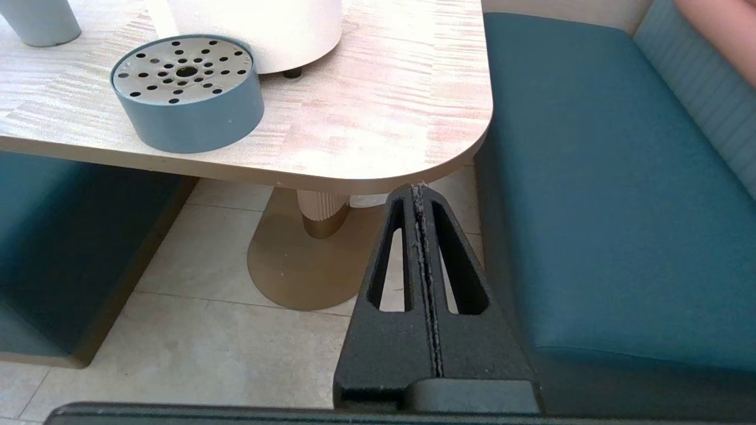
estimated width of the round drip tray near (x=188, y=92) ... 11 cm.
